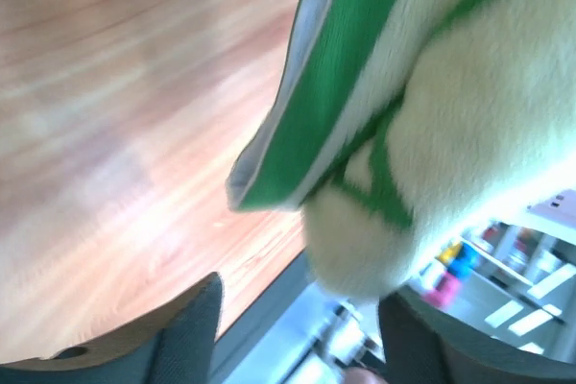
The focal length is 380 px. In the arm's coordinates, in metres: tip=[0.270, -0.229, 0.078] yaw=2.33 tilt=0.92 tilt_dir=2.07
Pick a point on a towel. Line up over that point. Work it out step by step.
Towel: pixel (464, 118)
Where the gripper would land: (166, 183)
Error right in the picture ~ 0.025 m
Error up in the picture ~ 0.083 m
Picture right, in the arm's axes = (cos(yaw), sin(yaw)) = (cos(2.33), sin(2.33)) = (-0.688, 0.725)
Picture up, in the arm's axes = (-sin(yaw), cos(yaw)) = (-0.725, -0.688)
Move = error right * picture right + error up * picture up = 0.025 * (-0.688, 0.725) + 0.083 * (-0.725, -0.688) = (-0.077, -0.039) m
Target = tip + move = (0.270, -0.229) + (-0.077, -0.039) = (0.193, -0.268) m
Distance to move = sqrt((-0.077)**2 + (-0.039)**2) = 0.086 m
Lined up already (within 0.02 m)? 0.086 >= 0.02, so no
